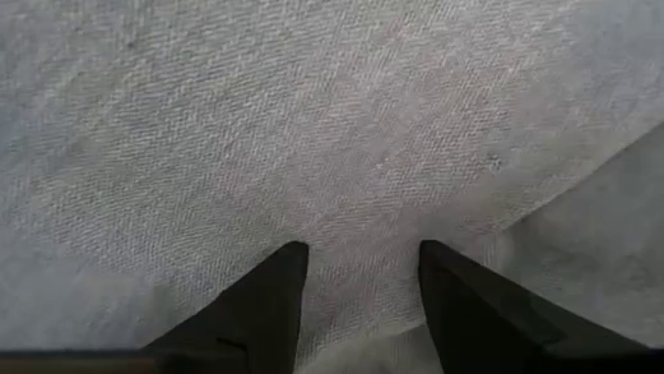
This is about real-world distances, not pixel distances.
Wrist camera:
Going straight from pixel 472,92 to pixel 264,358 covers 7 cm.
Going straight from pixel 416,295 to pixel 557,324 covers 5 cm.
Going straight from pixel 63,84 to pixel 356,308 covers 9 cm.
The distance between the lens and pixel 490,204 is 11 cm.
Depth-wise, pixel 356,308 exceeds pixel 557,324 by 5 cm.
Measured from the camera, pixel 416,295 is 12 cm away.
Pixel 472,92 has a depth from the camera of 10 cm.
